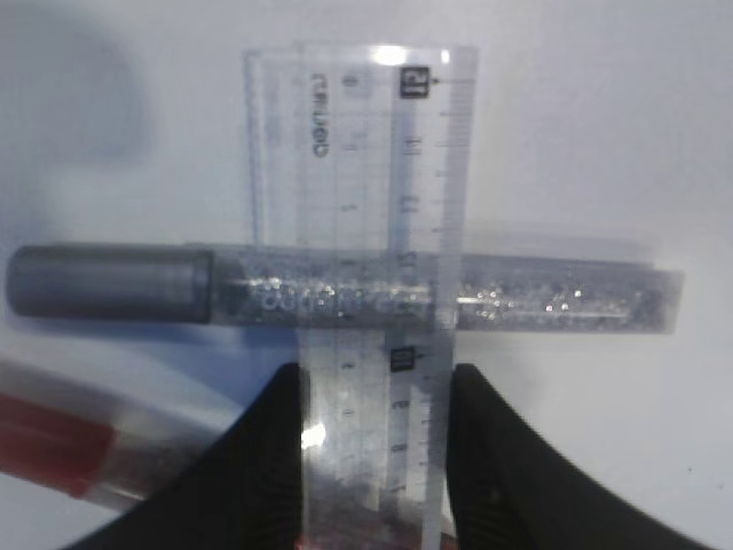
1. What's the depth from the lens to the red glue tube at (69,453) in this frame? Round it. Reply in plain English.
From the lens, the red glue tube at (69,453) is about 11cm away.
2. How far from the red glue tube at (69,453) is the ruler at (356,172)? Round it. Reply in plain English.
The vector from the ruler at (356,172) to the red glue tube at (69,453) has a length of 8cm.
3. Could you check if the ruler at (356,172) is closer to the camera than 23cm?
yes
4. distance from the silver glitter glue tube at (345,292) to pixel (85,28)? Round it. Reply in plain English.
In the real scene, the silver glitter glue tube at (345,292) and pixel (85,28) are separated by 6cm, point to point.
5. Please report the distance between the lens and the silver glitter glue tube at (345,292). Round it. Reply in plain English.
Seen from the camera, the silver glitter glue tube at (345,292) lies at a depth of 11cm.
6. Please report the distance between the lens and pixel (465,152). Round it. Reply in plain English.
Pixel (465,152) has a depth from the camera of 11cm.
